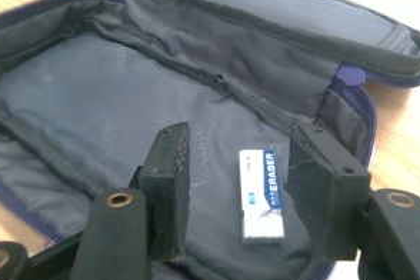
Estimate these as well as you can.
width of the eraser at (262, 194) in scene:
1.7 centimetres
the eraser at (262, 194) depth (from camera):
13.8 centimetres
